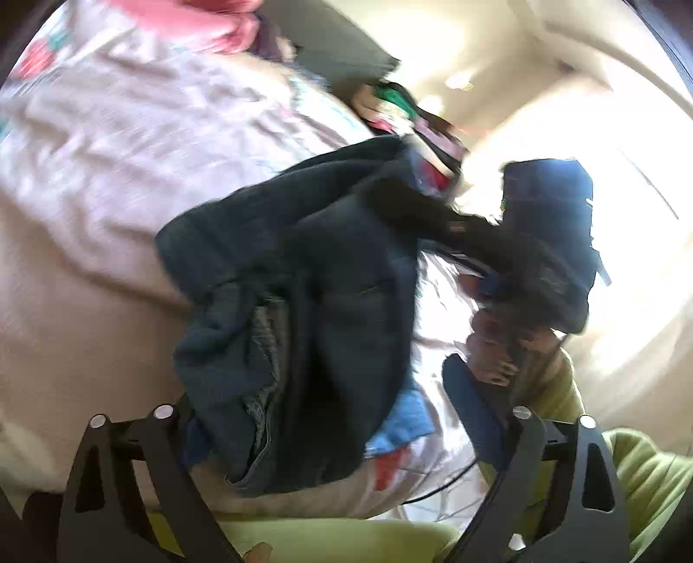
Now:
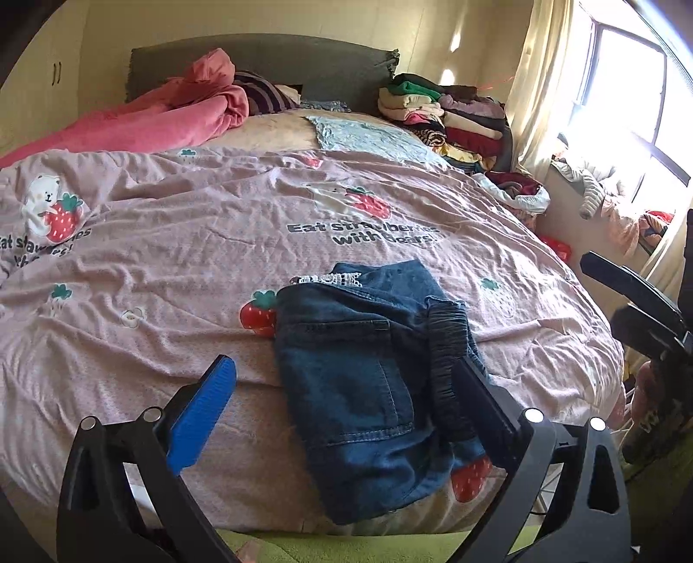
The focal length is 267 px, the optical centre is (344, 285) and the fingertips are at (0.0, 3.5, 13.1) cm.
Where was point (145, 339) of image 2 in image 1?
[69, 214]
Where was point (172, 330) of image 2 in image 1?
[105, 213]
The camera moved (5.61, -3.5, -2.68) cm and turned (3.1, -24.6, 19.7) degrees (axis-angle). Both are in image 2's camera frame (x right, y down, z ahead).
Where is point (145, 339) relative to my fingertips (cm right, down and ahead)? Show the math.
In image 1: (69, 214)
Lens distortion: too large to triangulate
Depth by eye ≈ 18.9 cm
Right of the camera ≈ -18.0 cm
Down from the camera ≈ 4.9 cm
Offset = (right, down, depth) − fingertips = (-18.0, 4.9, 18.9) − (0.0, 3.5, 13.1) = (-18.0, 1.4, 5.8) cm
Would closing now pinch that exact spot? no
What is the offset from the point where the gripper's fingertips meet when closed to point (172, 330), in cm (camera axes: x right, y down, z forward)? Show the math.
In image 1: (105, 213)
Lens distortion: too large to triangulate
Depth by eye ≈ 20.2 cm
Right of the camera ≈ -15.5 cm
Down from the camera ≈ 4.1 cm
Offset = (right, down, depth) − fingertips = (-15.5, 4.1, 20.2) − (0.0, 3.5, 13.1) = (-15.5, 0.6, 7.1) cm
Would closing now pinch that exact spot? no
